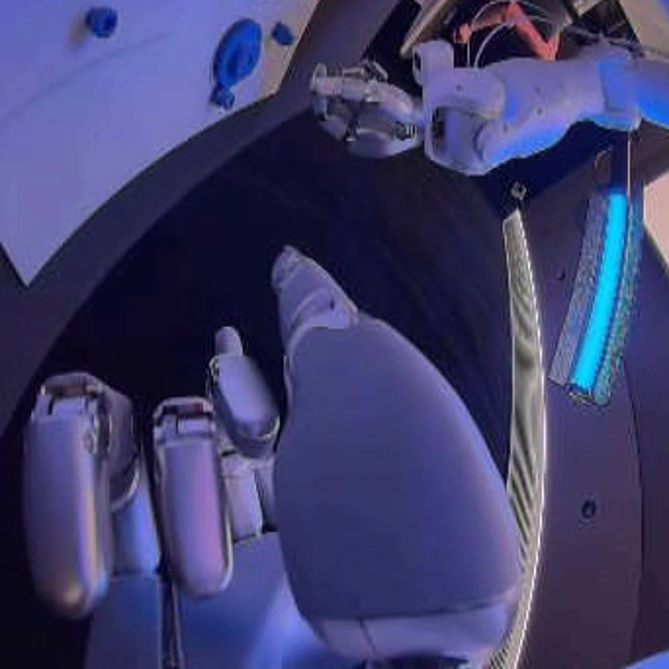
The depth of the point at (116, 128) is 136mm.
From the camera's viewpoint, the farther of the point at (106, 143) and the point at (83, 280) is the point at (83, 280).
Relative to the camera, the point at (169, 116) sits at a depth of 187mm.
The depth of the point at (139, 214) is 247mm.
